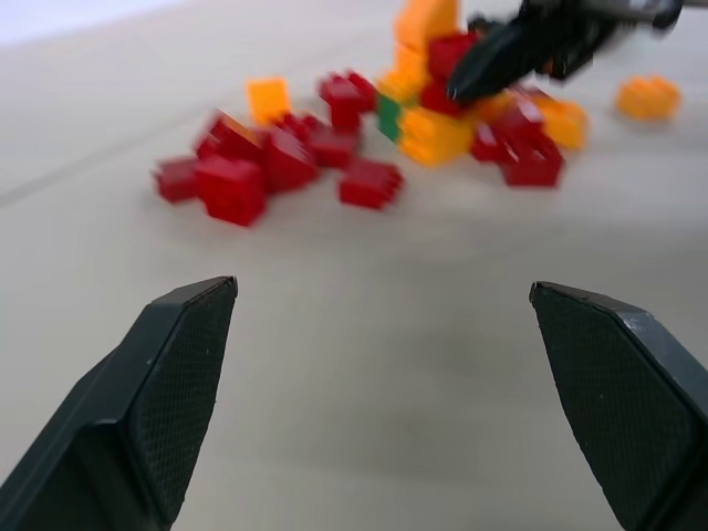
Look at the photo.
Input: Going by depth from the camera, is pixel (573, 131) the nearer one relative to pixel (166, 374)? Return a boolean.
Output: False
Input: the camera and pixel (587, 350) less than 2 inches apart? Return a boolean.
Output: False
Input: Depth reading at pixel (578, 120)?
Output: 11.7 inches
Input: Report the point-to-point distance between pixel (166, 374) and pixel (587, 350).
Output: 2.9 inches
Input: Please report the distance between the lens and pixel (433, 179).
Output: 11.1 inches
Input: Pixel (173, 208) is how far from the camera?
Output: 10.4 inches
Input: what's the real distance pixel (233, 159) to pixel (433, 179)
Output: 4.9 inches
